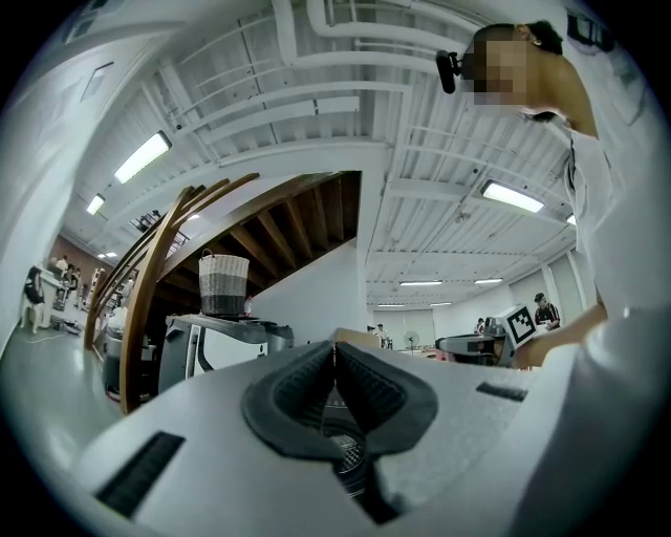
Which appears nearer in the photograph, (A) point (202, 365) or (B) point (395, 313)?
(A) point (202, 365)

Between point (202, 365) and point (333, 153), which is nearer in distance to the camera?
point (202, 365)

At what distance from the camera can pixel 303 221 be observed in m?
1.780

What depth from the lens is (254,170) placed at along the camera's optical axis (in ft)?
4.077

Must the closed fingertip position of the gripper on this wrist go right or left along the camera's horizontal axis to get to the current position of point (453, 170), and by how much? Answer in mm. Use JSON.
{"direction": "right", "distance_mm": 1333}

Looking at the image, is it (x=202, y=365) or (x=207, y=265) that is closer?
(x=202, y=365)

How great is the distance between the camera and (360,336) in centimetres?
195.6

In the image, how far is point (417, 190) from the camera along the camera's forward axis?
1501mm

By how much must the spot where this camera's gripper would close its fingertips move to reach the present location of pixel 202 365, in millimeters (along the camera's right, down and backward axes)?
(-757, 520, -548)

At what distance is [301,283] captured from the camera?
2.294 metres

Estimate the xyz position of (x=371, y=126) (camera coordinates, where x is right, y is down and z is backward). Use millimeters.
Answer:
(300, -1111, -1004)

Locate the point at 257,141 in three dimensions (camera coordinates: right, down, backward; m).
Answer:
(-0.722, -1.174, -1.177)

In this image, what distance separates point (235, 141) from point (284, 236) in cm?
114.1

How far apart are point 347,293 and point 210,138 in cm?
234.6

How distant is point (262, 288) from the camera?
2183mm

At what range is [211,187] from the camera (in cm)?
127.0

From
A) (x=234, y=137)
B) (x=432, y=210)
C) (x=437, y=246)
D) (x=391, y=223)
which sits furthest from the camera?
(x=437, y=246)

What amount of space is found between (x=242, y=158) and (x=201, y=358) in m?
1.542

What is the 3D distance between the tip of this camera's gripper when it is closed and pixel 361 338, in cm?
206.6

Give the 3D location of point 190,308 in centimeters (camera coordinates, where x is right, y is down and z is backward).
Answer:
(-176.0, 53.4, -150.7)

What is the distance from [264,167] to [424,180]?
1.693 metres

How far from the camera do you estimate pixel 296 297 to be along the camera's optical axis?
2.224 metres

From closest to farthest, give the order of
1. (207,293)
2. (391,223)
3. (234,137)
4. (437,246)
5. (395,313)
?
(207,293) < (234,137) < (391,223) < (437,246) < (395,313)

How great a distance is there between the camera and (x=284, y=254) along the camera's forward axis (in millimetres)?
1879

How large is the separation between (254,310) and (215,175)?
181.0cm

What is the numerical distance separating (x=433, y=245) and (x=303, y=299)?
8.803ft

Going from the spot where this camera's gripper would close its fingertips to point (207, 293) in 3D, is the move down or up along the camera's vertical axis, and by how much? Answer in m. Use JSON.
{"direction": "down", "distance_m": 0.143}
